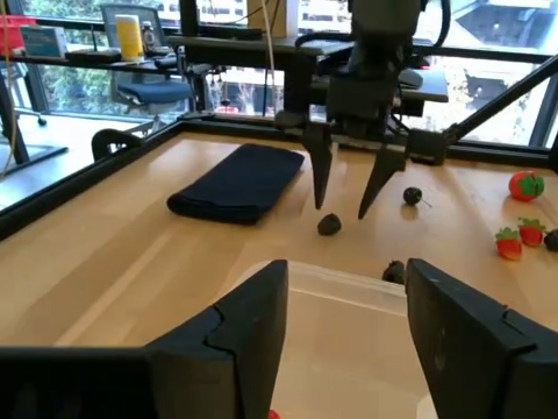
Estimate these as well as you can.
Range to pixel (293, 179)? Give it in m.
0.592 metres.
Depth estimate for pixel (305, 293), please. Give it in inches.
Depth: 10.5 inches.
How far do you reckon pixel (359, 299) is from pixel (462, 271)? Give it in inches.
It's about 7.6 inches.
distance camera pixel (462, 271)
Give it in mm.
Its depth is about 383 millimetres.
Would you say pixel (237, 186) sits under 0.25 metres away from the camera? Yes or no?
no
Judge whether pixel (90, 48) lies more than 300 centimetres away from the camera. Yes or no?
no
